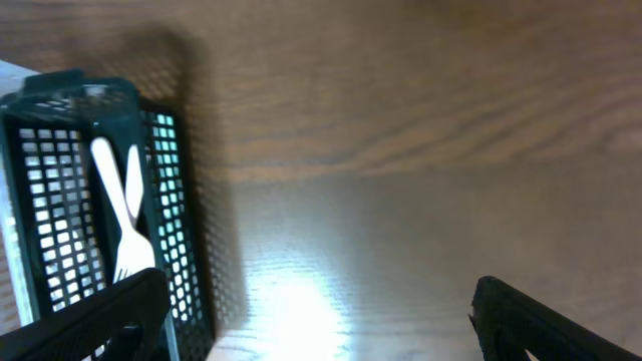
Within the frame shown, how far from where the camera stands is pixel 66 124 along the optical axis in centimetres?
31.6

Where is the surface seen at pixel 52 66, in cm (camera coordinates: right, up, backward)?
(-28.8, 12.2, -35.0)

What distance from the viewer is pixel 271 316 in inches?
13.47

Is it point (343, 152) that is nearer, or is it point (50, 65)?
point (343, 152)

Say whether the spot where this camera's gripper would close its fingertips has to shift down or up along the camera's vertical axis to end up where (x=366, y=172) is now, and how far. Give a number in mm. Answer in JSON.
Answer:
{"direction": "up", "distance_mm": 41}

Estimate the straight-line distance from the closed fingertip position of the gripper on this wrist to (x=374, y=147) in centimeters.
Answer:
23.4

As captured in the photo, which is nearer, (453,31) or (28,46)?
(453,31)

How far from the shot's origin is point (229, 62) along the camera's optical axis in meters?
0.324

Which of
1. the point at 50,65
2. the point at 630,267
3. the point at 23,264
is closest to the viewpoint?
the point at 23,264

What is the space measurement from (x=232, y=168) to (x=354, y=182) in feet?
0.410

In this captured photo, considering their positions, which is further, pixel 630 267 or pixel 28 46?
pixel 28 46

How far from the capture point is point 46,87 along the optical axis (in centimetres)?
25.2

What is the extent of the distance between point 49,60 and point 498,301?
0.459 m

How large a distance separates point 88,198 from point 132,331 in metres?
0.322

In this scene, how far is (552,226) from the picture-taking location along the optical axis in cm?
29.8

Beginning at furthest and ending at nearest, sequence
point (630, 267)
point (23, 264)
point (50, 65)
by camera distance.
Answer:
point (50, 65), point (630, 267), point (23, 264)

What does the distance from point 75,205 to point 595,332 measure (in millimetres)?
514

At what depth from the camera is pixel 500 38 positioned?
0.290 meters

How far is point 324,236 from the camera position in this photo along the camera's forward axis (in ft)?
1.073

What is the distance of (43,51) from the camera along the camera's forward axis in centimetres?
34.9

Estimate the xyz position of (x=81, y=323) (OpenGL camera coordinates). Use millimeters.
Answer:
(-48, -30, -66)

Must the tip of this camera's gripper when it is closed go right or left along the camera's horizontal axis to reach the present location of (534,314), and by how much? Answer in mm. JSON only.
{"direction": "right", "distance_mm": 47}

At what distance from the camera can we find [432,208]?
0.311m

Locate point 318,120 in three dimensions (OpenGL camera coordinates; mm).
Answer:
(0, 57, -317)

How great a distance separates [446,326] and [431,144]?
0.179m

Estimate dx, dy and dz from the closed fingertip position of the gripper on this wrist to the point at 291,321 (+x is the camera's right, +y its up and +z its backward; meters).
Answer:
(-0.028, -0.114, -0.245)

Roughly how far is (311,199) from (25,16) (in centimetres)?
36.6
